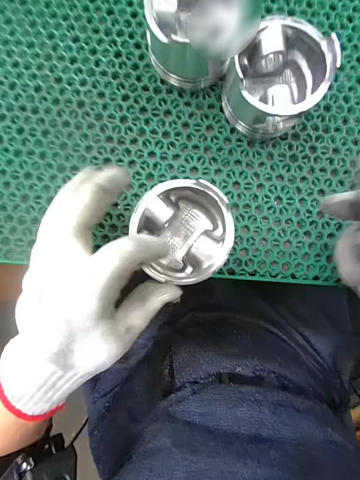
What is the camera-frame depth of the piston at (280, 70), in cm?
20.5
